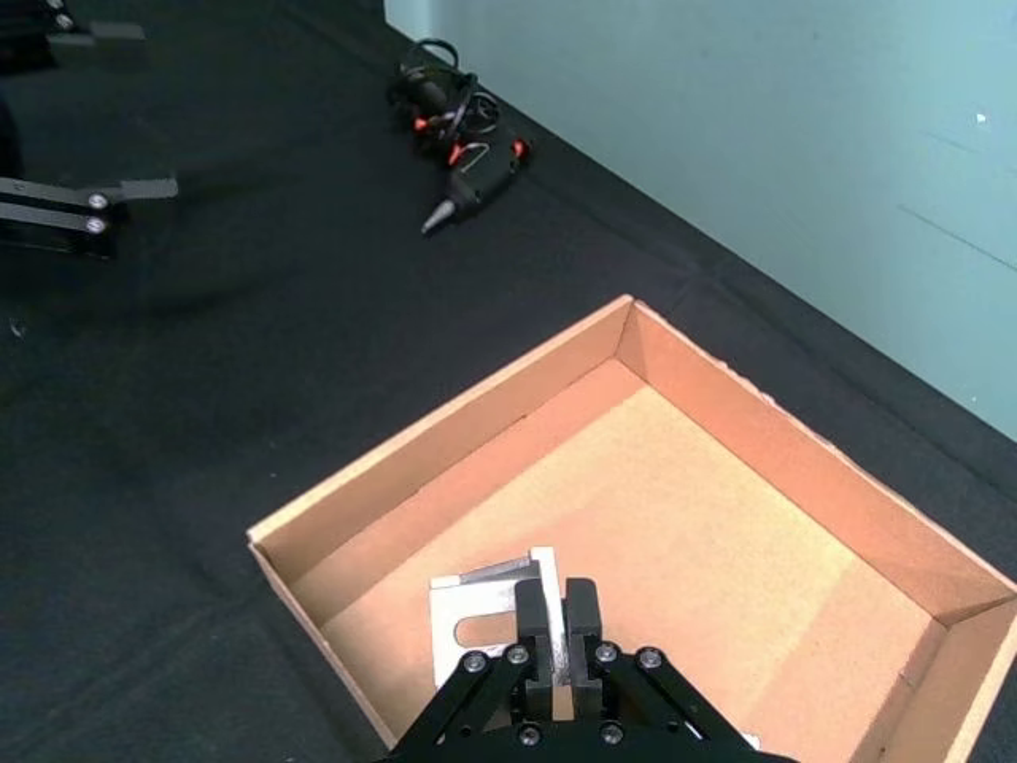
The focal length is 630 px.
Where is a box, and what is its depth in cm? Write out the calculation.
Position in the image: (835, 623)
Endpoints: (278, 510), (956, 540)
Apparent size = sqrt((956 - 278)**2 + (540 - 510)**2) = 679 px
Real size ~ 25.4 cm
Depth = focal length * real size / apparent size = 630 * 25.4 / 679 = 23.6 cm
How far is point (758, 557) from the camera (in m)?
0.267
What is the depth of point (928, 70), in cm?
50.1
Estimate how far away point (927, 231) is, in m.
0.554
